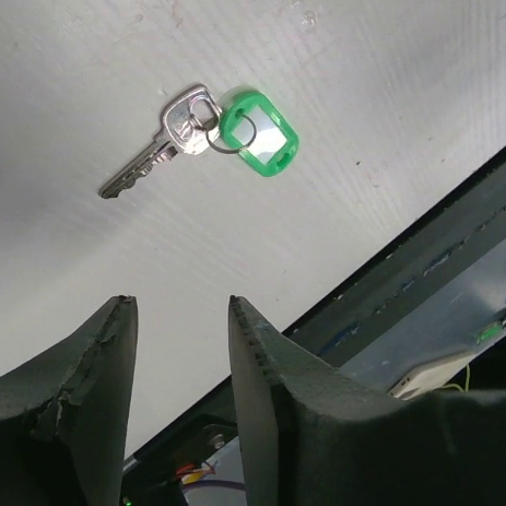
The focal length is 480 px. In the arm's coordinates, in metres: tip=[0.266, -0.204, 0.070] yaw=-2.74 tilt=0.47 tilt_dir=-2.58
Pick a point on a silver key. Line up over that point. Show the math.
Silver key: at (181, 134)
Spot straight below the gripper: (120, 204)
Error right in the picture ~ 0.026 m
Error up in the picture ~ 0.025 m
Picture right, in the arm's axes = (cos(yaw), sin(yaw)) = (cos(-2.74), sin(-2.74)) = (-0.920, -0.391)
Picture up, in the arm's axes = (-sin(yaw), cos(yaw)) = (0.391, -0.920)
Move = error right * picture right + error up * picture up = 0.026 * (-0.920, -0.391) + 0.025 * (0.391, -0.920) = (-0.014, -0.033) m
Goal = tip + move = (0.266, -0.204) + (-0.014, -0.033) = (0.252, -0.237) m
Distance to move = sqrt((-0.014)**2 + (-0.033)**2) = 0.036 m
Lined up to begin with (within 0.02 m)? 0.036 >= 0.02, so no
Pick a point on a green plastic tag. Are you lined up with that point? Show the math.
Green plastic tag: at (268, 155)
Spot straight below the gripper: (120, 204)
Error right in the picture ~ 0.064 m
Error up in the picture ~ 0.005 m
Picture right, in the arm's axes = (cos(yaw), sin(yaw)) = (cos(-2.74), sin(-2.74)) = (-0.920, -0.391)
Picture up, in the arm's axes = (-sin(yaw), cos(yaw)) = (0.391, -0.920)
Move = error right * picture right + error up * picture up = 0.064 * (-0.920, -0.391) + 0.005 * (0.391, -0.920) = (-0.057, -0.030) m
Goal = tip + move = (0.266, -0.204) + (-0.057, -0.030) = (0.209, -0.234) m
Distance to move = sqrt((-0.057)**2 + (-0.030)**2) = 0.064 m
Lined up (within 0.02 m)? 0.064 >= 0.02, so no
